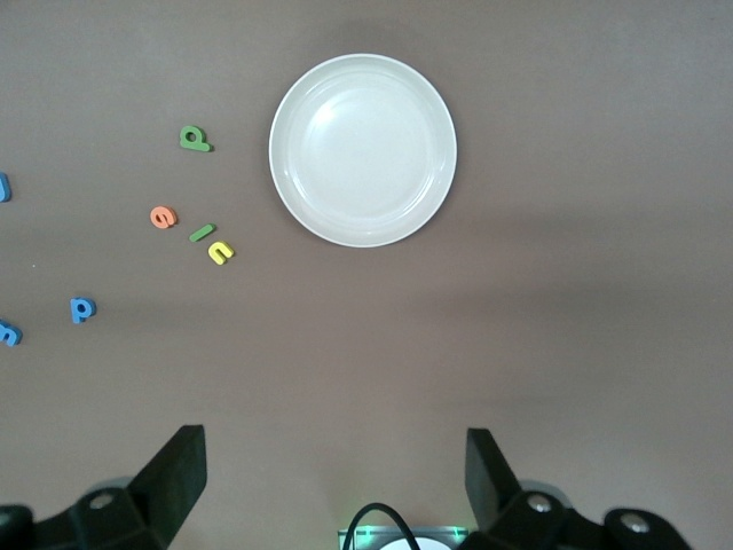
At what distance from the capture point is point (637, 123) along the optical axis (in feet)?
1.568

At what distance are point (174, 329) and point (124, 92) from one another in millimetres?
281

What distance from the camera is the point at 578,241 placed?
20.50 inches

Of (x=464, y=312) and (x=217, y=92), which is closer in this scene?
(x=217, y=92)

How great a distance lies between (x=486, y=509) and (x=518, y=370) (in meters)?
0.483

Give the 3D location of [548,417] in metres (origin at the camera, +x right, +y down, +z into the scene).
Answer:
(0.242, 0.191, 0.597)

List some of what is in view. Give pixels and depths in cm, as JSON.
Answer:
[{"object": "beige plate", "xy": [362, 150], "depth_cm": 48.4}]

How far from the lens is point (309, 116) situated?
1.544 ft

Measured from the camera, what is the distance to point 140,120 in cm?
48.1

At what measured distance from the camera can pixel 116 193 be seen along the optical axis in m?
0.507

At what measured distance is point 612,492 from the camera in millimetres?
637

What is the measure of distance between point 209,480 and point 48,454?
229 mm

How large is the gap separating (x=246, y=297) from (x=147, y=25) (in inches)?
12.17

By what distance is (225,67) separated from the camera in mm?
463

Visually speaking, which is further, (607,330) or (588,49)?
(607,330)

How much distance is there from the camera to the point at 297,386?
0.587 meters

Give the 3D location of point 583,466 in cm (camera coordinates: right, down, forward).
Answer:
(30.4, 27.0, 62.3)

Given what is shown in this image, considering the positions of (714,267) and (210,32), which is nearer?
(210,32)
